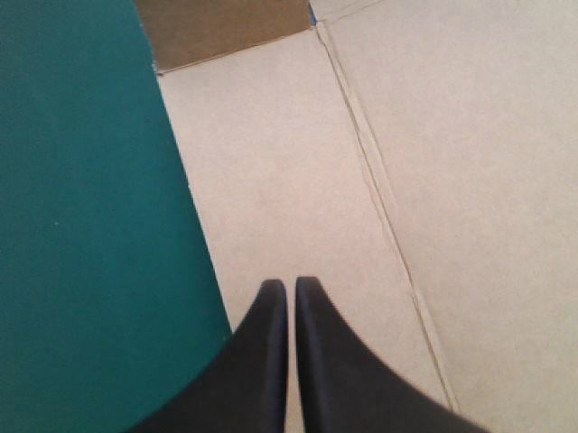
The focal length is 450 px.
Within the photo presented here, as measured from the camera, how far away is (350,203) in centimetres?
26.1

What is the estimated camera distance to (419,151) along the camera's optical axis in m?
0.253

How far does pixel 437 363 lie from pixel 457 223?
0.253ft

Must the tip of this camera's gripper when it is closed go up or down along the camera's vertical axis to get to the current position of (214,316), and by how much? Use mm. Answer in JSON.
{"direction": "down", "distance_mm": 44}

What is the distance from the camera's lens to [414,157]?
25.4 cm

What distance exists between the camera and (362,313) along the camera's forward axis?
0.255 meters

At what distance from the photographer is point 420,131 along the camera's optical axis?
0.254 metres

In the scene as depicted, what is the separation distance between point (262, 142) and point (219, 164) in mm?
31

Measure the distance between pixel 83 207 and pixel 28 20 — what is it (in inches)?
5.72

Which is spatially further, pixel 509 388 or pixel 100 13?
pixel 100 13

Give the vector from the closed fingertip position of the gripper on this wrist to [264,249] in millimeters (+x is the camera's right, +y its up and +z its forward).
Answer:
(-14, -2, 151)

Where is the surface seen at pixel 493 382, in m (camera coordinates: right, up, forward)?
(0.109, -0.098, 0.237)

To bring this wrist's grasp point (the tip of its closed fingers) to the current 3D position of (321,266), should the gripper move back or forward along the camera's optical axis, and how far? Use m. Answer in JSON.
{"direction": "forward", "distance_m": 0.143}

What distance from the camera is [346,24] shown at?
0.269 metres

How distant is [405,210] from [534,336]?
9.1 cm

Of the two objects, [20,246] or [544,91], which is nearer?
[544,91]

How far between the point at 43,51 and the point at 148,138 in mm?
107

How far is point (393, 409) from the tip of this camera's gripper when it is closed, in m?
0.059

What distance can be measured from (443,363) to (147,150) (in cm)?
22.1

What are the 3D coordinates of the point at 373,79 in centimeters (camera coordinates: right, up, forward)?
(5.2, 6.8, 26.2)

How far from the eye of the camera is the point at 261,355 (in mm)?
79

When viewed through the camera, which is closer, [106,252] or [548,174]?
[548,174]

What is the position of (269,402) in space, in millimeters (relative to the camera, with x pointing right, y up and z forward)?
(-2, -30, 65)

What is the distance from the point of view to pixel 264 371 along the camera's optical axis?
7.5cm

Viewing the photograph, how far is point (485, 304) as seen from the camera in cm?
24.0
